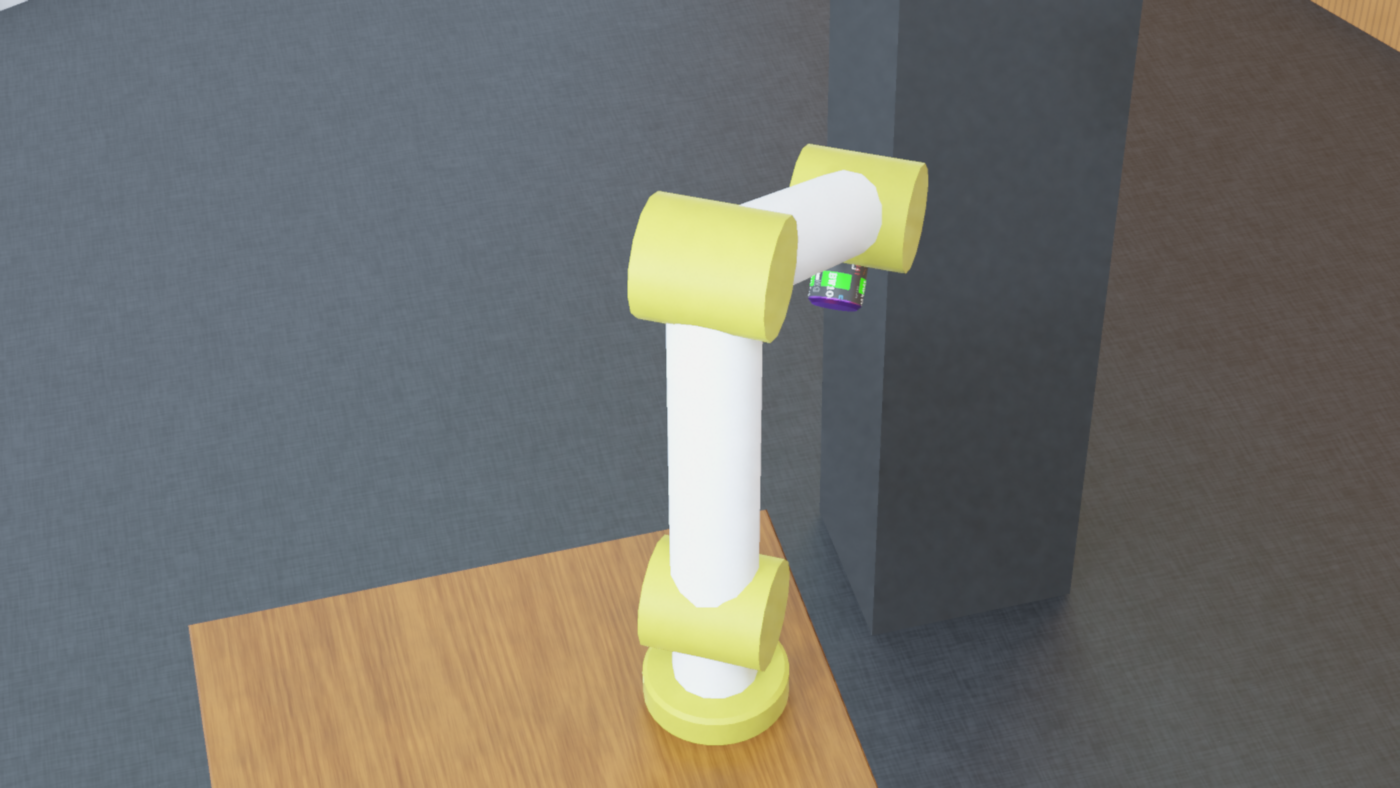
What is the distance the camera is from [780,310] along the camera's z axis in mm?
1882

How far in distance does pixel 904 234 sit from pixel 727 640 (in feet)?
1.28

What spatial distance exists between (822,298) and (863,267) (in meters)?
0.05

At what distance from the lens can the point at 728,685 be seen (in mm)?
2126

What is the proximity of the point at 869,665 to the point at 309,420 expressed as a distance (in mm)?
1004

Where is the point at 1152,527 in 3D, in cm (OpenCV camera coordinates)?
(67.5, 19.9, 362.7)

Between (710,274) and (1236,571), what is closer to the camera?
(710,274)

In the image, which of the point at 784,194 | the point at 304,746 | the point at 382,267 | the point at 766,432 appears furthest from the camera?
the point at 382,267

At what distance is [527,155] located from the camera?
14.233ft

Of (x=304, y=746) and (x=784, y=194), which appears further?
(x=304, y=746)

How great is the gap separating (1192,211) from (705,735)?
230.5 centimetres

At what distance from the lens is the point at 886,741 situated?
3.33m

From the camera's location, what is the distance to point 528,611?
2.26 metres

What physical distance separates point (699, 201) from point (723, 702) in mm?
496

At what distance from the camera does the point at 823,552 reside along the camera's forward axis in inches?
141.81

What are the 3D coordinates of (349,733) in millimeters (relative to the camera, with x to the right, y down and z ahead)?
(-311, 301, 2158)

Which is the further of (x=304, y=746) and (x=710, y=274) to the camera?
(x=304, y=746)

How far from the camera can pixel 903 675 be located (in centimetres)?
342.2

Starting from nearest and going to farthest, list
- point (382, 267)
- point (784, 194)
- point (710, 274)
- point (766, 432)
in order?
point (710, 274)
point (784, 194)
point (766, 432)
point (382, 267)

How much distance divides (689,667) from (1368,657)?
1.63 metres

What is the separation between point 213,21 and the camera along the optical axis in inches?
183.98

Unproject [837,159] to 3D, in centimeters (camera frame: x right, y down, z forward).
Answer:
(12.2, -20.9, 216.2)

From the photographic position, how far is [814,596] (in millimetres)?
3537
